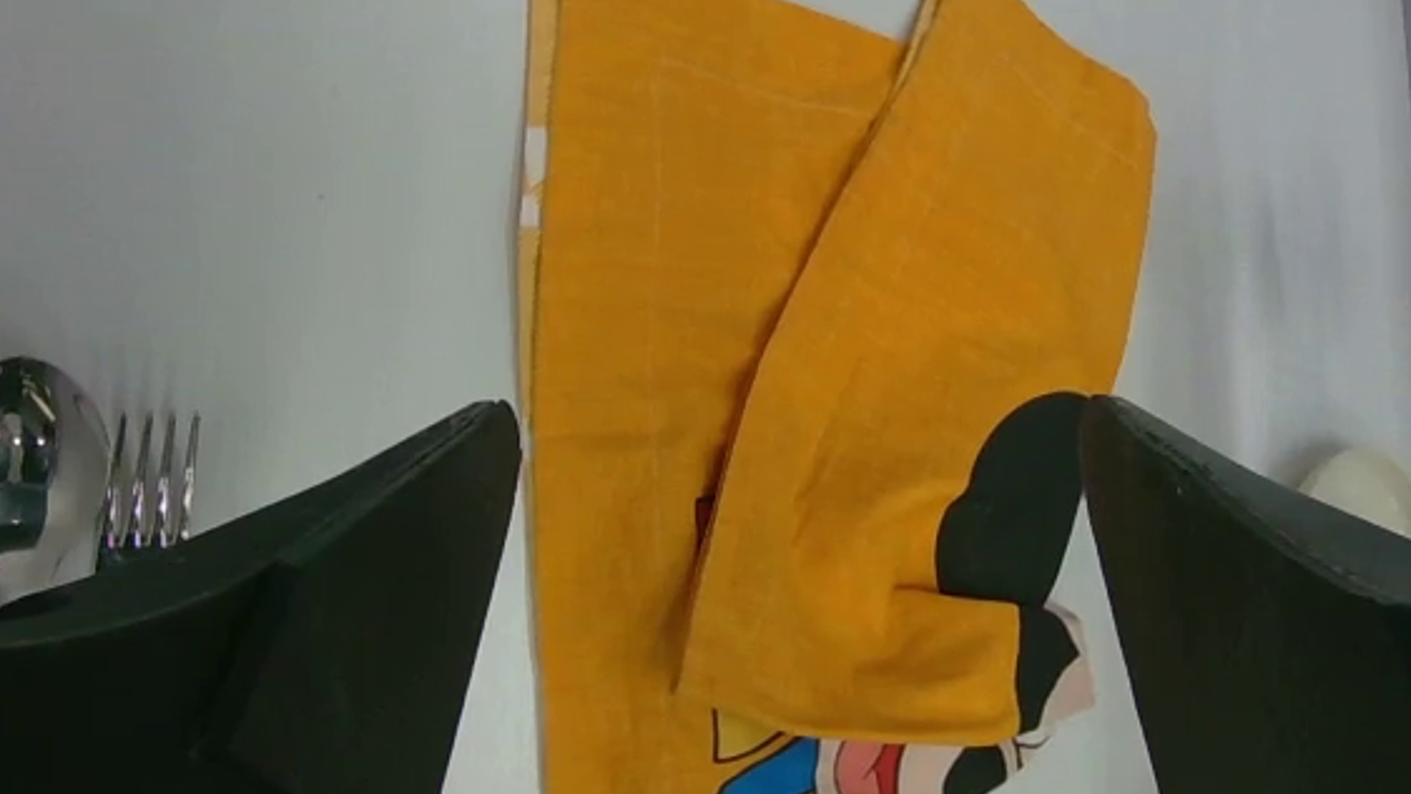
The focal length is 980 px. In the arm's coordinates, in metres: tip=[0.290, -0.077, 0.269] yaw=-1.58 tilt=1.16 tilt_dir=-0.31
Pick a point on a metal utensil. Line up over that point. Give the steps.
Metal utensil: pixel (36, 420)
Going straight down, the gripper lands at: (417, 464)
Error right in the image ~ -0.111 m
Error up in the image ~ 0.009 m
Image right, in the arm's axes = (cos(yaw), sin(yaw)) = (cos(-1.58), sin(-1.58)) = (-0.009, -1.000)
Image up, in the arm's axes = (-sin(yaw), cos(yaw)) = (1.000, -0.009)
Move = error right * image right + error up * image up = -0.111 * (-0.009, -1.000) + 0.009 * (1.000, -0.009) = (0.010, 0.111) m
Target = tip + move = (0.290, -0.077) + (0.010, 0.111) = (0.300, 0.034) m
Length of the move = sqrt(0.010**2 + 0.111**2) = 0.111 m
Lined up before the move (within 0.02 m)? 0.111 >= 0.02, so no
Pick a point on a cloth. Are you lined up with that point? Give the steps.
Cloth: pixel (829, 255)
Going straight down, the gripper lands at: (417, 464)
Error right in the image ~ 0.179 m
Error up in the image ~ 0.100 m
Image right, in the arm's axes = (cos(yaw), sin(yaw)) = (cos(-1.58), sin(-1.58)) = (-0.009, -1.000)
Image up, in the arm's axes = (-sin(yaw), cos(yaw)) = (1.000, -0.009)
Move = error right * image right + error up * image up = 0.179 * (-0.009, -1.000) + 0.100 * (1.000, -0.009) = (0.098, -0.180) m
Target = tip + move = (0.290, -0.077) + (0.098, -0.180) = (0.388, -0.257) m
Length of the move = sqrt(0.098**2 + (-0.180)**2) = 0.205 m
Lined up (within 0.02 m)? 0.205 >= 0.02, so no
